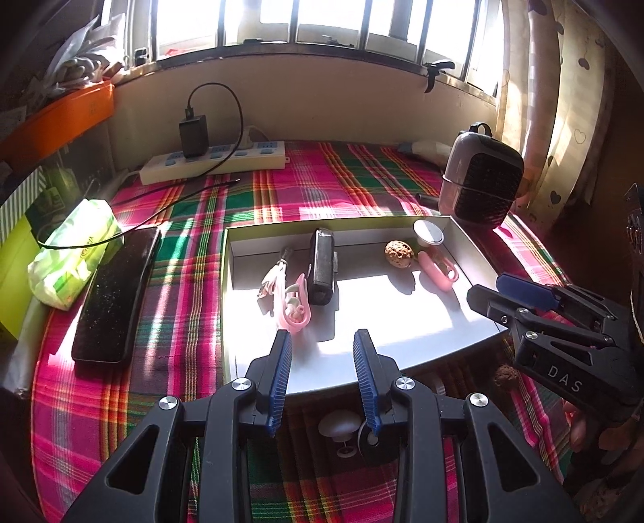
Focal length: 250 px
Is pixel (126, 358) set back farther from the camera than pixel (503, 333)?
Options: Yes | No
No
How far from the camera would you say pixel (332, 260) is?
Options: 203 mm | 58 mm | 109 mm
203 mm
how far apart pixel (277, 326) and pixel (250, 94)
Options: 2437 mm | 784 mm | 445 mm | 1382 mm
445 mm
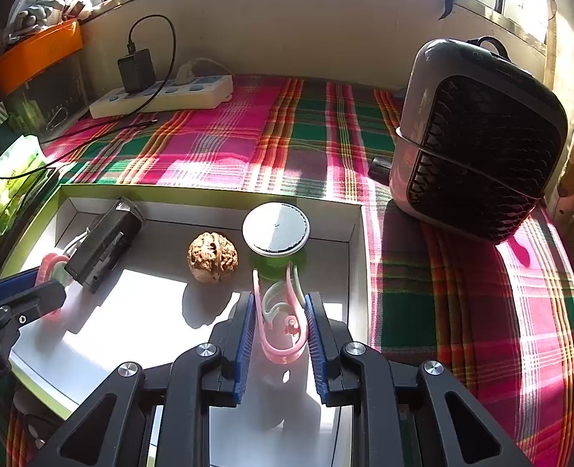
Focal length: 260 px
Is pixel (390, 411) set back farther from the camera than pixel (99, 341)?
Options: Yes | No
No
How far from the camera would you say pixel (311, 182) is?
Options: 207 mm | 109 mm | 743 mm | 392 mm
207 mm
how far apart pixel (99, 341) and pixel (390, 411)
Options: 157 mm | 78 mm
157 mm
